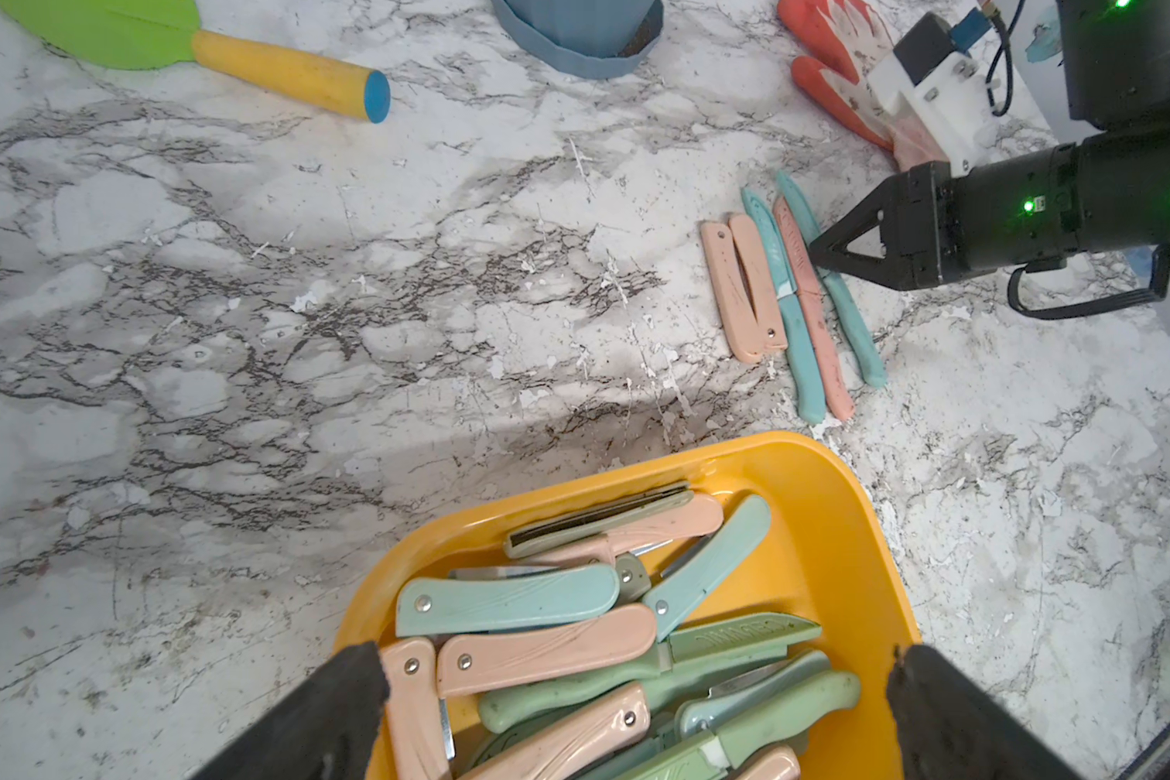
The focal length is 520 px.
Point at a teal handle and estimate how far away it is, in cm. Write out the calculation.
Position in the image: (442, 607)
Edges: (397, 609), (618, 591)
Size in pixels = √((618 - 397)² + (609 - 591)²) = 222 px
Actual size ≈ 9.5 cm
Distance = focal length × actual size / size in pixels = 520 × 9.5 / 222 = 22.3 cm
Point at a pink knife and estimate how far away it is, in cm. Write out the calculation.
Position in the image: (808, 288)
Edges: (781, 197), (846, 420)
Size in pixels = √((846 - 781)² + (420 - 197)²) = 232 px
Actual size ≈ 16.7 cm
Distance = focal length × actual size / size in pixels = 520 × 16.7 / 232 = 37.4 cm
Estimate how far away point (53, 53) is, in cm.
26.6
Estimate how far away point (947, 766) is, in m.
0.077
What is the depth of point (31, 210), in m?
0.241
